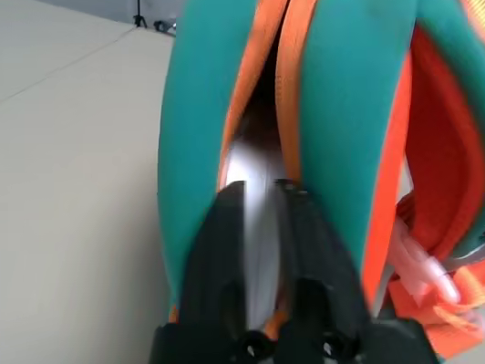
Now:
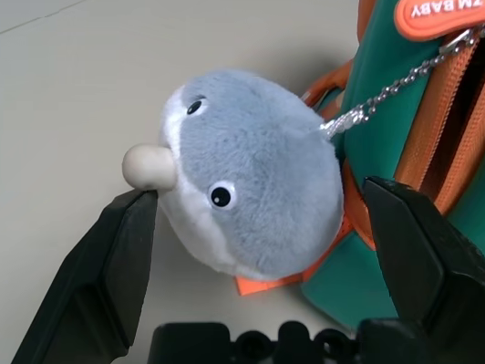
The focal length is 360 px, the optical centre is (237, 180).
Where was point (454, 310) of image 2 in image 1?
on the gripper
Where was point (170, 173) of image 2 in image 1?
out of view
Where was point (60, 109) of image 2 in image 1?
out of view
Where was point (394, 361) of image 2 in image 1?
on the gripper
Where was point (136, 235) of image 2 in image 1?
on the gripper
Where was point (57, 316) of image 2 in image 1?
on the gripper
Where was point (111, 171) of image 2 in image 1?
out of view
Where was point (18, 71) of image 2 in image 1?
out of view
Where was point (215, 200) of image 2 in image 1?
out of view
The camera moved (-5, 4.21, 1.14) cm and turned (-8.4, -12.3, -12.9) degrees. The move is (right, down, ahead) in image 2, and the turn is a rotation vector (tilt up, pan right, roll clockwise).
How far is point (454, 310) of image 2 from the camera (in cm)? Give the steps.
In image 1: it moves with the camera, so can't triangulate
Depth ~ 7.6 cm
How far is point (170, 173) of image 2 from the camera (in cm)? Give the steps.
In image 1: out of view, so can't triangulate
Depth ~ 11.4 cm
